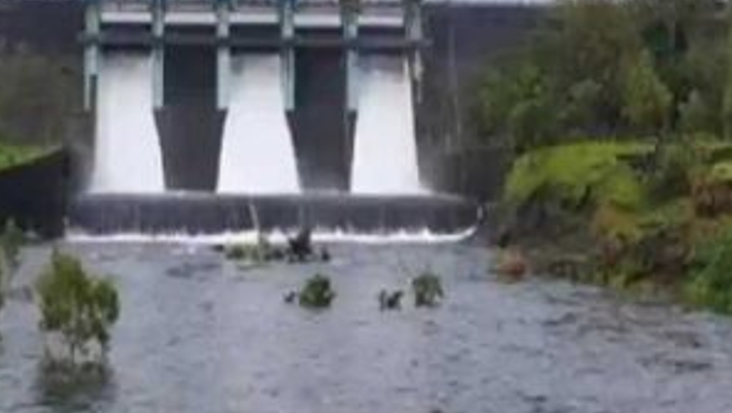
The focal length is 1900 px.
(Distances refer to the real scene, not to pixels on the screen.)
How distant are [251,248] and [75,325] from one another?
32319 millimetres

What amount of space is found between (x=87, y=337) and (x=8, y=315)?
29.5ft

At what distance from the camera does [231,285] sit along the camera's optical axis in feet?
190

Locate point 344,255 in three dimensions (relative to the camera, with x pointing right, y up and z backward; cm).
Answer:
(-79, -185, -7123)

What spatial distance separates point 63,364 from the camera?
37978mm

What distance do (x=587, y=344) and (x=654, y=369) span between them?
14.2ft

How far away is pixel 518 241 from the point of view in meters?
77.2

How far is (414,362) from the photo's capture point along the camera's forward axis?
40771 mm

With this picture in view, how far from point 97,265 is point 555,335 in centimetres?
2265

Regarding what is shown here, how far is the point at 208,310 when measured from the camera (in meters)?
50.5

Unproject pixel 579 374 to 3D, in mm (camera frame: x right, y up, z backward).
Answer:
(4373, -3440, -39283)

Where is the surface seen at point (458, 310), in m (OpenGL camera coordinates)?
(2.50, -2.81, -51.77)

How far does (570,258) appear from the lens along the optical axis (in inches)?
2664

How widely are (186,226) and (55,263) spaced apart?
41916 millimetres

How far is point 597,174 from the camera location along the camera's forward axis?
76.7 metres

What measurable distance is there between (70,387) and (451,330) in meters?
13.4

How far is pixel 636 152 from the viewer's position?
7930 centimetres

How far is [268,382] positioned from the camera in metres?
37.4
